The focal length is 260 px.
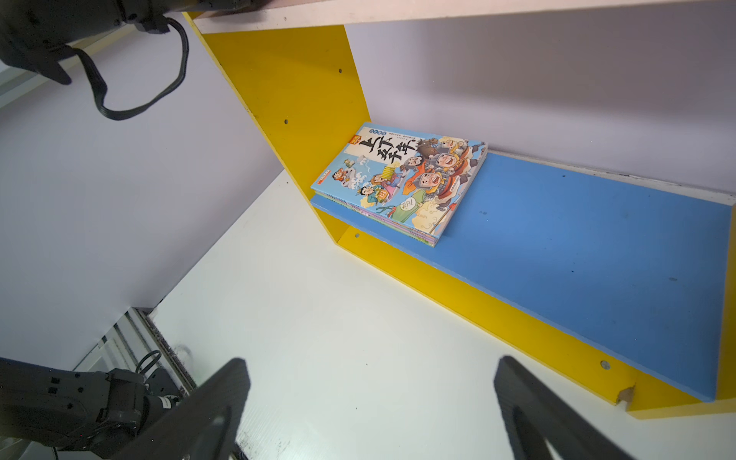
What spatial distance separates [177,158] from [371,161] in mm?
490

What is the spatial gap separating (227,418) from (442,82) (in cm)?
64.4

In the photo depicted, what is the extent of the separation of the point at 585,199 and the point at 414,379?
32.4 cm

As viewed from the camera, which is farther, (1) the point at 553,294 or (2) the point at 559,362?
(2) the point at 559,362

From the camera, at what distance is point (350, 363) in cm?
42.6

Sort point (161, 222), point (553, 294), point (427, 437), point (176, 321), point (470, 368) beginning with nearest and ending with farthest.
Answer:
point (553, 294)
point (427, 437)
point (470, 368)
point (176, 321)
point (161, 222)

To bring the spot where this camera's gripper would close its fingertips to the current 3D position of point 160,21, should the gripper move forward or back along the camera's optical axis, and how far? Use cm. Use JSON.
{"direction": "forward", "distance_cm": 10.1}

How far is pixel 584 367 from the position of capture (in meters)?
0.34

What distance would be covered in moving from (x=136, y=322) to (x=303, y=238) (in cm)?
42.6

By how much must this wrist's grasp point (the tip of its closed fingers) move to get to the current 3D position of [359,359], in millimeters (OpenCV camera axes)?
(-14, 154, 330)

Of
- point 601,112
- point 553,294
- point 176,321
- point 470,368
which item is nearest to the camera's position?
point 553,294

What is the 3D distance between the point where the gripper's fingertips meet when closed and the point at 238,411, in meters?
0.05

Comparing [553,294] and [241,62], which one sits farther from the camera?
[241,62]

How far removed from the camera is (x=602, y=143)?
49.0 cm

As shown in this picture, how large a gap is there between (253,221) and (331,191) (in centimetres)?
36.6

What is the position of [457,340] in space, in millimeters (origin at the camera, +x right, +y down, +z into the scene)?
(140, 167, 402)

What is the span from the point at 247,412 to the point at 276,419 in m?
0.06

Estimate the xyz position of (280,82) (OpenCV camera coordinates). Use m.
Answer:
(-0.116, -0.179, 0.346)

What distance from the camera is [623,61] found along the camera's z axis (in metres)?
0.40

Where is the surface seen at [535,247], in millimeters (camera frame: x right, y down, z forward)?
(200, 23, 308)

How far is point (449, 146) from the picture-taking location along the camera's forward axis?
15.98 inches

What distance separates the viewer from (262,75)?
0.32 m

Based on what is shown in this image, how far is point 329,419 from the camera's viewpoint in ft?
1.28

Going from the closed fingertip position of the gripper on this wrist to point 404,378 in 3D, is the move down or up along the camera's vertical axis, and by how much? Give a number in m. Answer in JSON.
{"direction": "down", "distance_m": 0.166}

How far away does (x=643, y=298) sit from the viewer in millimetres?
251

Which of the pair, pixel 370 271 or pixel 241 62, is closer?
pixel 241 62

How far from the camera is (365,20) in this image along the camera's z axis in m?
0.15
